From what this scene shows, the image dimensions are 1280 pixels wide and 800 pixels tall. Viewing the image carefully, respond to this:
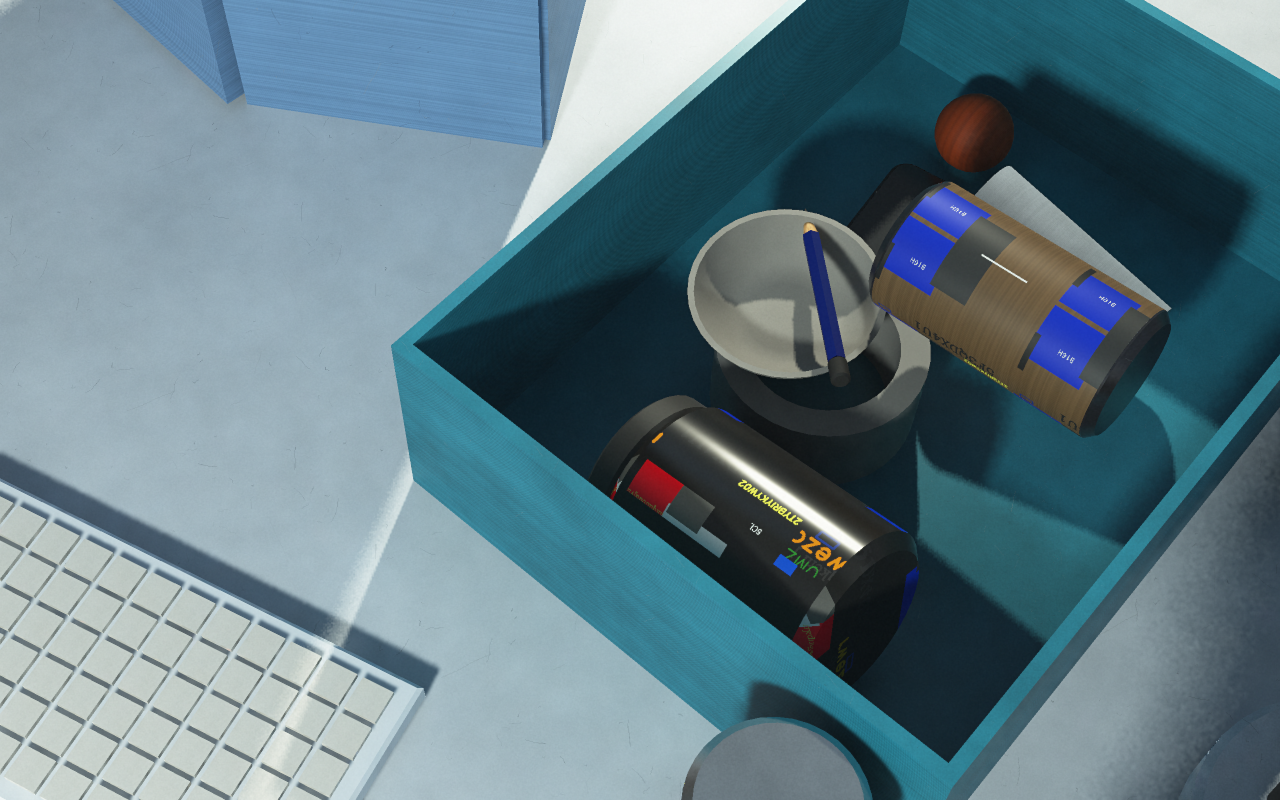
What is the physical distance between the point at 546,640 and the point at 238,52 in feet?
1.22

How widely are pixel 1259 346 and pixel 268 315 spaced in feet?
1.70

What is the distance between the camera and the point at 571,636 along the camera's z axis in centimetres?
82.5

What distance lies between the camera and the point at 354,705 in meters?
0.79

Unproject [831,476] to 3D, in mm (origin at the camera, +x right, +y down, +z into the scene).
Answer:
(94, 37, 861)

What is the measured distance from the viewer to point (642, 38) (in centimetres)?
102.6

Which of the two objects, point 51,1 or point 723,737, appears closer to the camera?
point 723,737

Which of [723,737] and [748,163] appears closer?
[723,737]

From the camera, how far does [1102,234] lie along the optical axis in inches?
37.62

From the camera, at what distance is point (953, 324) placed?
0.78 metres

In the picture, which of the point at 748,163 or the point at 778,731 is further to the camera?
the point at 748,163

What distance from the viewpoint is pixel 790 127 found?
96.7 cm

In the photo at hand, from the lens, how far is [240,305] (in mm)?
919

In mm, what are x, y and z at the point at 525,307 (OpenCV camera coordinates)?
(-54, -44, 834)

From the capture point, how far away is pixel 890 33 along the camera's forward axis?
1003 millimetres

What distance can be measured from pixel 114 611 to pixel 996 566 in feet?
1.36

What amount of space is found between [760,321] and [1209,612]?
0.838 feet
